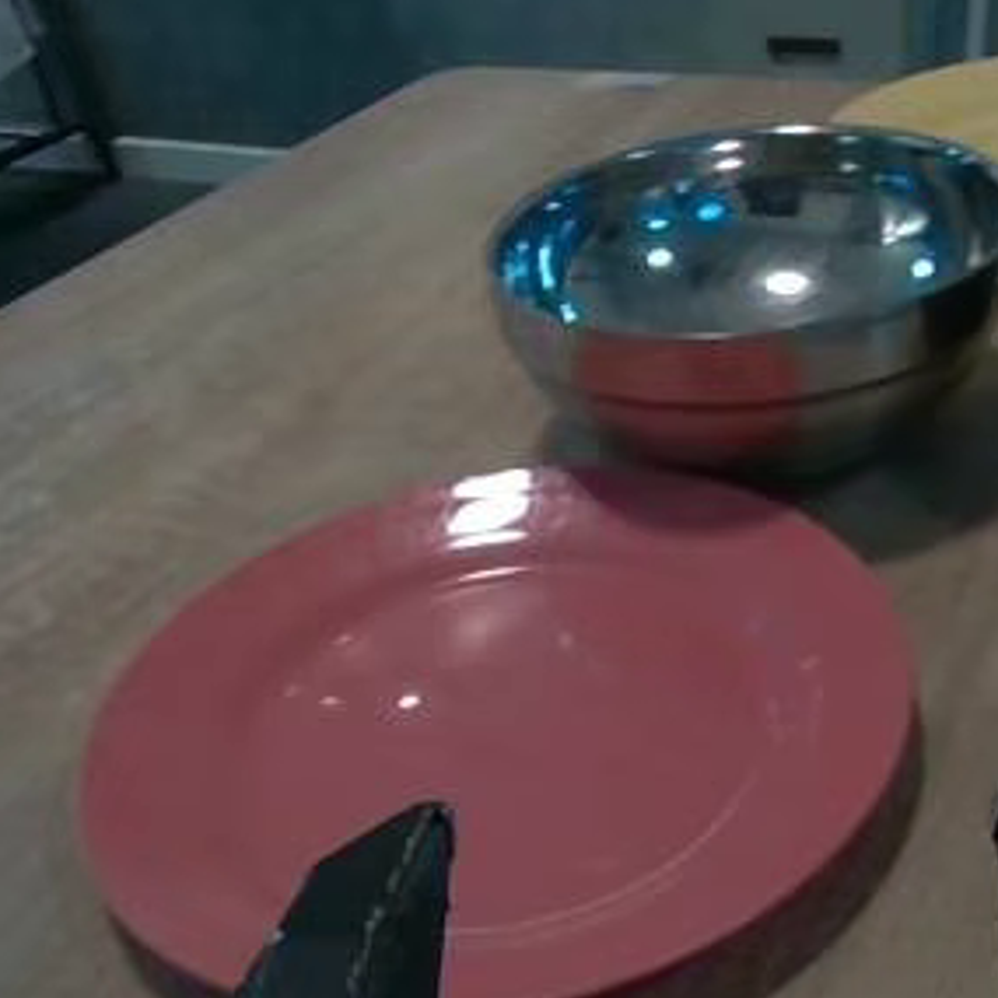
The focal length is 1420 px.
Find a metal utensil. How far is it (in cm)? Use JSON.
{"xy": [758, 299], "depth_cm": 47.3}
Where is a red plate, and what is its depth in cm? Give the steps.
Location: (642, 670)
Endpoints: (88, 855), (903, 638)
Span in pixels = √((903 − 88)² + (855 − 638)²) = 843 px
Real span ≈ 20.5 cm
Depth = focal length × real span ÷ span in pixels = 1420 × 20.5 ÷ 843 = 34.5 cm
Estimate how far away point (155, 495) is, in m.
0.50
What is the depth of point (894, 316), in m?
0.39
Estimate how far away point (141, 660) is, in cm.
39.0
